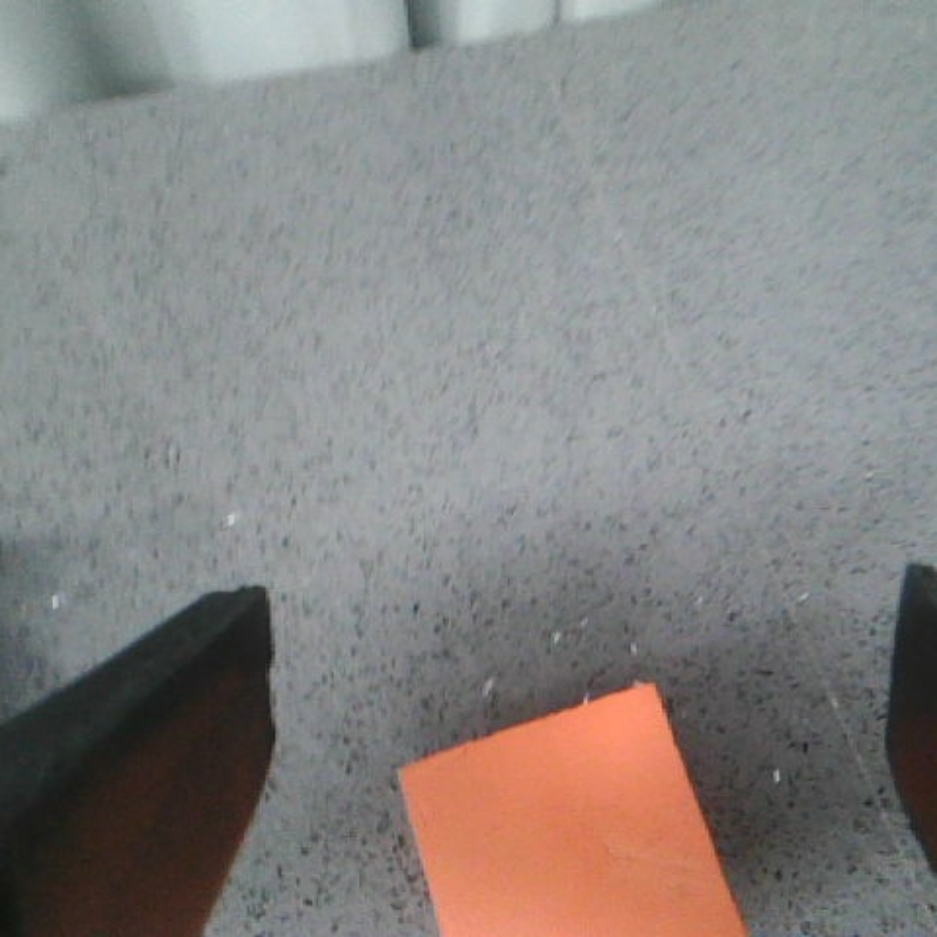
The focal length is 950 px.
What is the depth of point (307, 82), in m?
0.395
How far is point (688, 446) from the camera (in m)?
0.318
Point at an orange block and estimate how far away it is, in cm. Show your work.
Location: (559, 824)
Edges: (432, 897), (697, 808)
Span in pixels = √((697 − 432)² + (897 − 808)²) = 280 px
Actual span ≈ 5.6 cm
Depth = focal length × actual span / span in pixels = 950 × 5.6 / 280 = 19.0 cm
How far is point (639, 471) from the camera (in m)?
0.313
